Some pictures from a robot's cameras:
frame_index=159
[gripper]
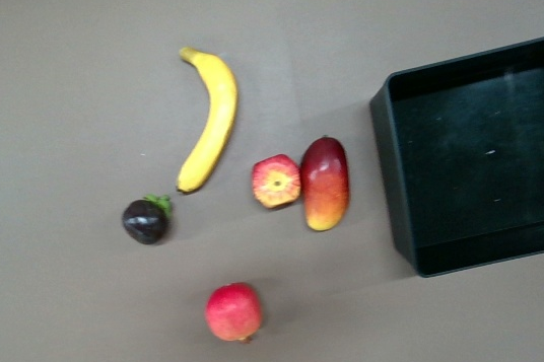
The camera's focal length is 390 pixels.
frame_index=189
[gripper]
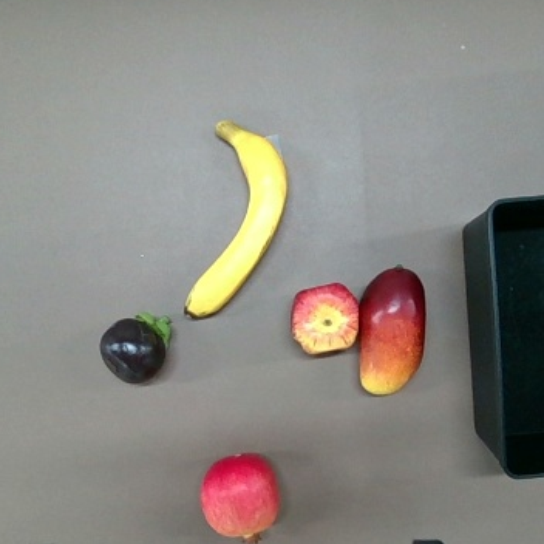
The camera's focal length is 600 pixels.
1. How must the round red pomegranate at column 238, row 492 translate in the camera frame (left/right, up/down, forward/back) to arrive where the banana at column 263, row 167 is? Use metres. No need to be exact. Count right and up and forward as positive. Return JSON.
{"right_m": 0.02, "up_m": 0.30, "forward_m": 0.00}
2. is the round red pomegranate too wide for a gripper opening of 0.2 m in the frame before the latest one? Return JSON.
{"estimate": false}
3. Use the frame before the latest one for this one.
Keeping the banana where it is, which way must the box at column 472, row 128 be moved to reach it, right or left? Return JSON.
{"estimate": "left"}
